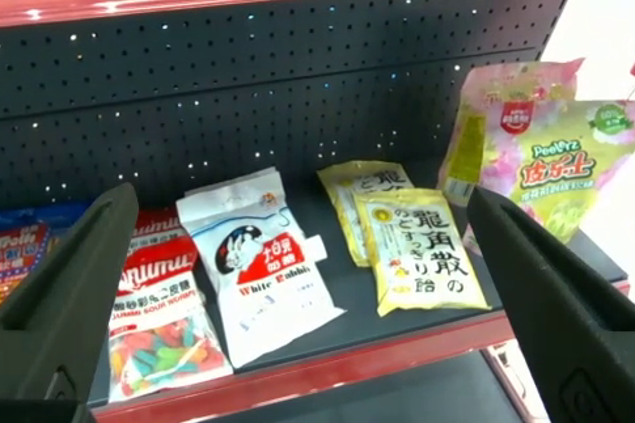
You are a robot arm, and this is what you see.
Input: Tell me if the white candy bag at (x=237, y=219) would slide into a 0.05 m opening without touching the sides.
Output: No
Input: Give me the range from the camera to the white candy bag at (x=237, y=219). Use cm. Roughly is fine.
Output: Around 54 cm
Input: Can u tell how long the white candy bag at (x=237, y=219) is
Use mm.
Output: Around 212 mm
